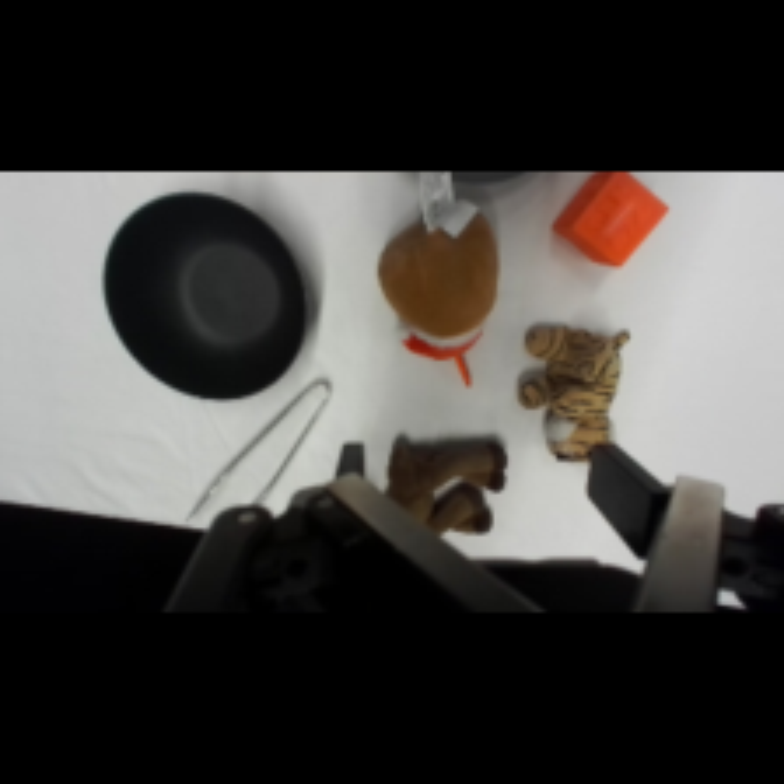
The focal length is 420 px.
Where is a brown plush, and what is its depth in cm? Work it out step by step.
Position in the image: (418, 470)
Opposite edges: (390, 488), (502, 488)
Size in the image = 502 − 390 = 112 px
Real size ≈ 12.1 cm
Distance = focal length × real size ÷ size in the image = 420 × 12.1 ÷ 112 = 45.4 cm
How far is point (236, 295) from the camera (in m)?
0.42
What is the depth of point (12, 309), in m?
0.43
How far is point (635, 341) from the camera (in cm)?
41.8
